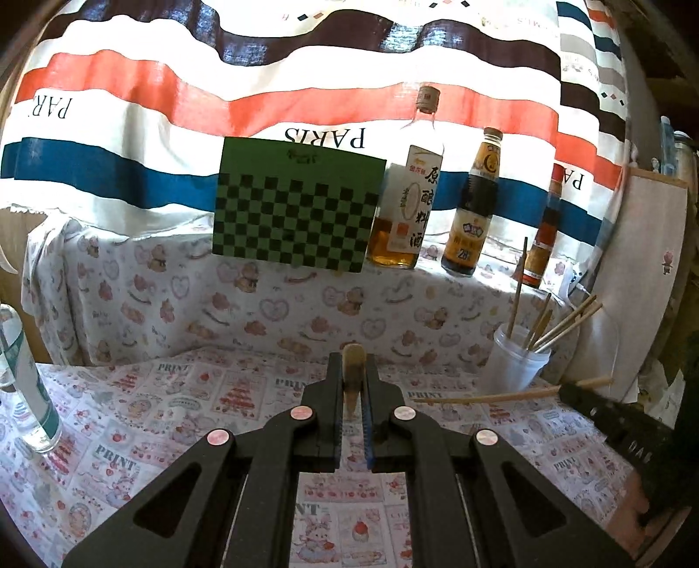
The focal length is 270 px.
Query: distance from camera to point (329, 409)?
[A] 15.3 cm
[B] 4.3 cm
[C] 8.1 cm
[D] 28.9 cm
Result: C
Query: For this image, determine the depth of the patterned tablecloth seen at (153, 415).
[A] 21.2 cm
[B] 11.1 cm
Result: A
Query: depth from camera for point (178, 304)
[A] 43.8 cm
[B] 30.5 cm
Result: B
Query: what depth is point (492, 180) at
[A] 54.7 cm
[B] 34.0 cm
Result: B
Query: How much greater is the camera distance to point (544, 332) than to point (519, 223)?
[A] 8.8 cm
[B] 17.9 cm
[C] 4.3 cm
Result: A
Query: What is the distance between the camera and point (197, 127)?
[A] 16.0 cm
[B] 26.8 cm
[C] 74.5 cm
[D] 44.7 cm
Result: B
